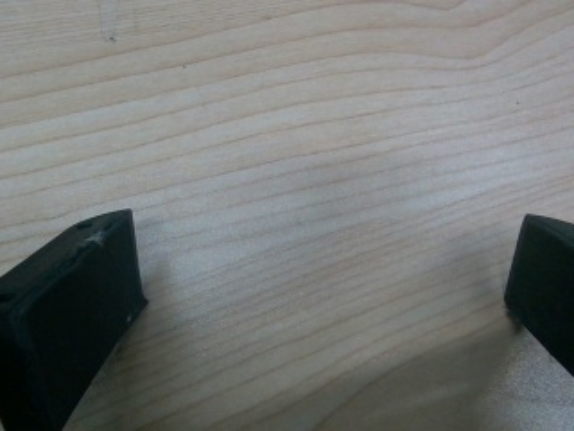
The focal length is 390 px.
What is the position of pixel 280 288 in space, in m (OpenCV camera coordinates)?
(-0.002, 0.019, 0.102)

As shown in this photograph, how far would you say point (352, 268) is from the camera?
4.09 inches

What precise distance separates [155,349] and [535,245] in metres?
0.09

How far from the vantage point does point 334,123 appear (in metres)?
0.12

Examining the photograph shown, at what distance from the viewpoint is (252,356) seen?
0.10 meters

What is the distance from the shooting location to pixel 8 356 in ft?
0.18

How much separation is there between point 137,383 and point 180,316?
18 millimetres

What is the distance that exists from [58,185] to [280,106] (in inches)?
2.80

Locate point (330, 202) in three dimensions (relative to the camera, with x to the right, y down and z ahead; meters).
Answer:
(0.013, -0.004, 0.112)

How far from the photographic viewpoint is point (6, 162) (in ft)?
0.38

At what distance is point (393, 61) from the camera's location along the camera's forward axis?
0.436 ft

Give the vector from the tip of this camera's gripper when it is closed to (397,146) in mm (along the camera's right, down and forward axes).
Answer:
(24, -29, 6)

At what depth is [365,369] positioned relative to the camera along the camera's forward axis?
0.309 feet

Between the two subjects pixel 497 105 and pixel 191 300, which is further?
pixel 497 105

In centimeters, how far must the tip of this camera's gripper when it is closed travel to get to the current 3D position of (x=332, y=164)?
2.3

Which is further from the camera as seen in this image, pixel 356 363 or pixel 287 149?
pixel 287 149

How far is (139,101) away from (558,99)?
137mm

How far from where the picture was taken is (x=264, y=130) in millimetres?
121

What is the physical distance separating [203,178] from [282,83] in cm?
4.2

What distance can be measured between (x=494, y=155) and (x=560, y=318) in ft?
0.19

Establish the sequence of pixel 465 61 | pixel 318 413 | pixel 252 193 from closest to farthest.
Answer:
pixel 318 413, pixel 252 193, pixel 465 61

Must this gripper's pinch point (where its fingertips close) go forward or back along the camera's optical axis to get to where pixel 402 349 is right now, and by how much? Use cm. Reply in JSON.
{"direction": "back", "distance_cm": 1.7}

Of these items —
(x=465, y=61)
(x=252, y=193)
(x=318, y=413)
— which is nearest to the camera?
(x=318, y=413)

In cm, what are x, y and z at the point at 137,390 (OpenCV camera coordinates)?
(-3.6, 4.2, 9.2)

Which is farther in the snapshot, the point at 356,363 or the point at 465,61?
the point at 465,61

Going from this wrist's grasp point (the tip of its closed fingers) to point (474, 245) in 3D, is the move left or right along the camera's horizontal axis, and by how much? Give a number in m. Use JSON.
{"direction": "right", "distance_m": 0.042}

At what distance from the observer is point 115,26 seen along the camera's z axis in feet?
0.46
